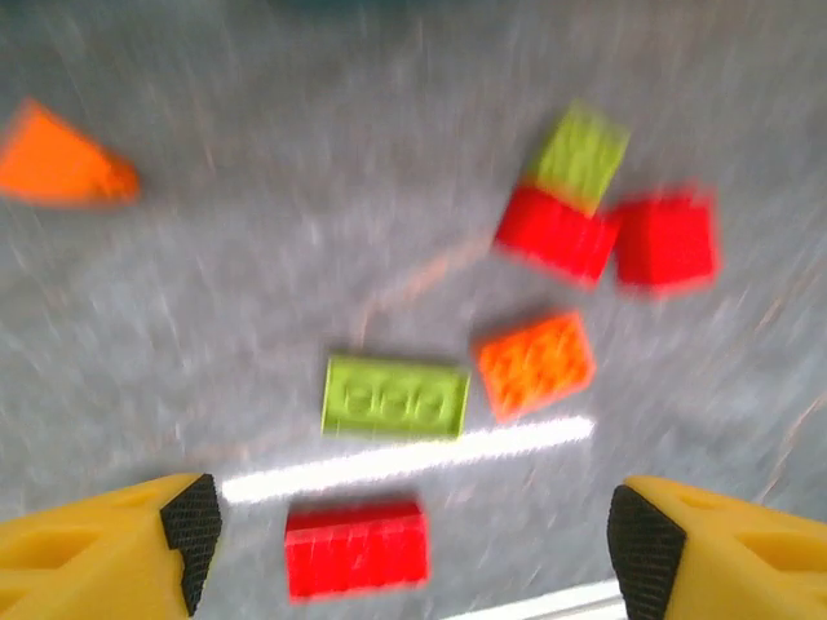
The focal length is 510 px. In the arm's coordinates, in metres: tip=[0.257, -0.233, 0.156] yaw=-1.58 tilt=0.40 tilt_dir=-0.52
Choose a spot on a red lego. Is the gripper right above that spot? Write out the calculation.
Red lego: pixel (363, 548)
Spot straight below the gripper: (354, 361)
Gap right in the picture: about 0.002 m
Gap up in the picture: about -0.084 m
Picture right, in the arm's axes = (cos(yaw), sin(yaw)) = (cos(-1.58), sin(-1.58)) = (-0.009, -1.000)
Picture up, in the arm's axes = (-sin(yaw), cos(yaw)) = (1.000, -0.009)
Move = gap right * picture right + gap up * picture up = 0.002 * (-0.009, -1.000) + (-0.084) * (1.000, -0.009) = (-0.084, -0.001) m
Target = tip + move = (0.257, -0.233) + (-0.084, -0.001) = (0.173, -0.234) m
Distance to move = sqrt((-0.084)^2 + (-0.001)^2) = 0.084 m
Lined up (within 0.02 m)? 0.084 >= 0.02, so no
